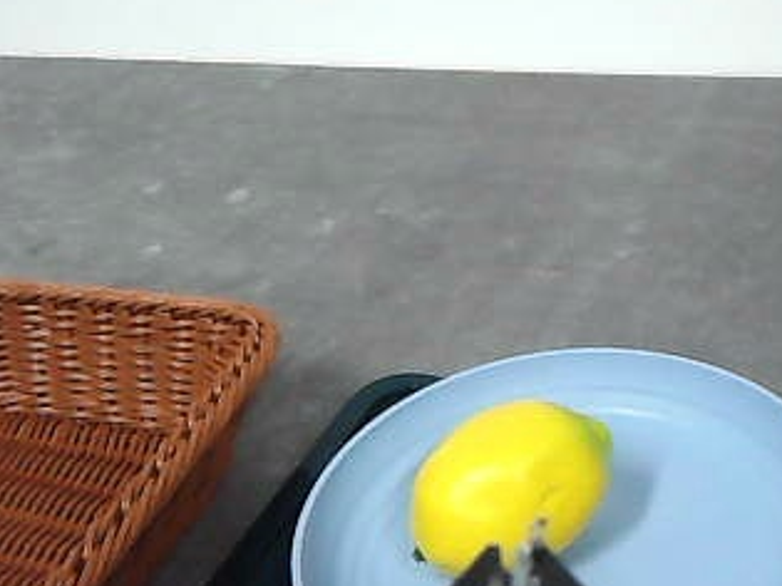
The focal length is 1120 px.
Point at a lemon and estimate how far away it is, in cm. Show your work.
Position in the image: (525, 468)
Edge pixels: (413, 496), (609, 470)
Apparent size = √((609 − 413)² + (496 − 470)²) = 198 px
Actual size ≈ 6.9 cm
Depth = focal length × actual size ÷ apparent size = 1120 × 6.9 ÷ 198 = 39.0 cm
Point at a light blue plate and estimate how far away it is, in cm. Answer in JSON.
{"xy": [718, 549], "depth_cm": 40.3}
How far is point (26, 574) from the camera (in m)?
0.440
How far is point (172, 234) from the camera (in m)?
0.669
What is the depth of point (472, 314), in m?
0.561
